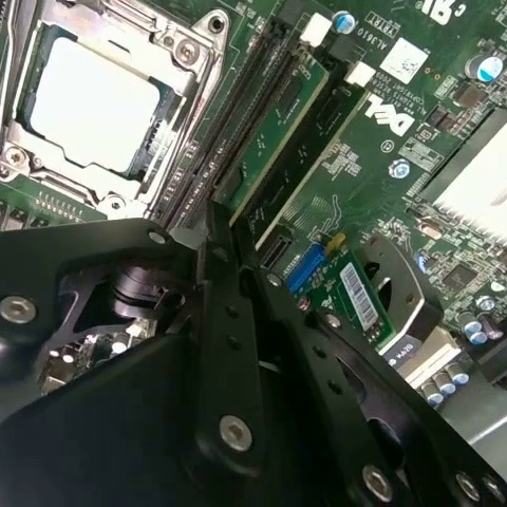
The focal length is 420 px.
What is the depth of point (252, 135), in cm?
16.8
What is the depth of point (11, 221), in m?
0.190
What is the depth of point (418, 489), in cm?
8.3
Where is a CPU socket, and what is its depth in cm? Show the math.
Pixel: (116, 79)
Opposite edges: (20, 71), (198, 123)
Span in pixels = √((198 − 20)² + (123 − 71)²) = 185 px
Actual span ≈ 7.0 cm
Distance = focal length × actual span / span in pixels = 420 × 7.0 / 185 = 15.9 cm
